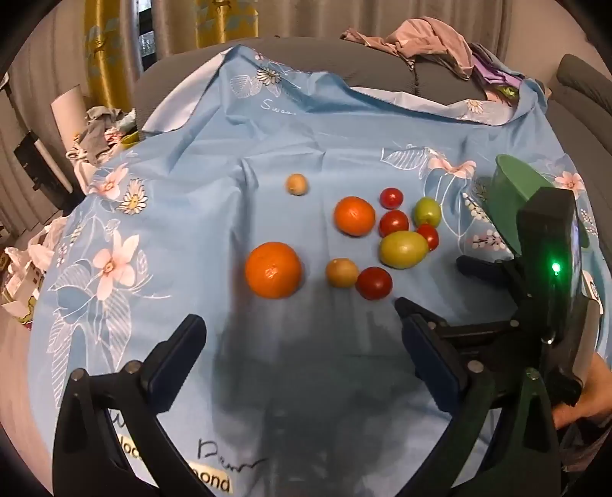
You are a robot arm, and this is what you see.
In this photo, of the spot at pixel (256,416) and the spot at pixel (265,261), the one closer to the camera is the spot at pixel (256,416).
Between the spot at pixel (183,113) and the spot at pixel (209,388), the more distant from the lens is the spot at pixel (183,113).
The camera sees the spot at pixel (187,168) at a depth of 28.6 centimetres.
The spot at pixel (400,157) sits 30.3 centimetres from the camera.
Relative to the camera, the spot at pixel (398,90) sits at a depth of 47.9 centimetres.
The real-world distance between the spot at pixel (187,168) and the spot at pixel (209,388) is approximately 28.0 centimetres.
